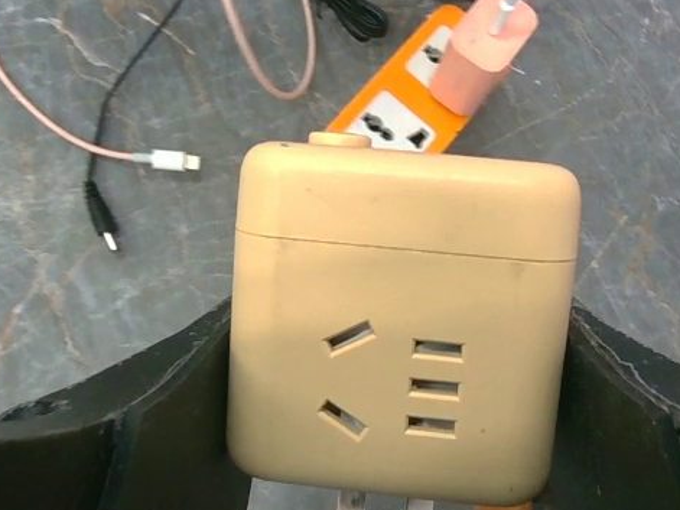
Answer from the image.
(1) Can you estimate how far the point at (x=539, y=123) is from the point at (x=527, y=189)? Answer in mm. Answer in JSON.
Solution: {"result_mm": 268}
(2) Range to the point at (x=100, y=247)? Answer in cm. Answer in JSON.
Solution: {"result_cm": 29.6}
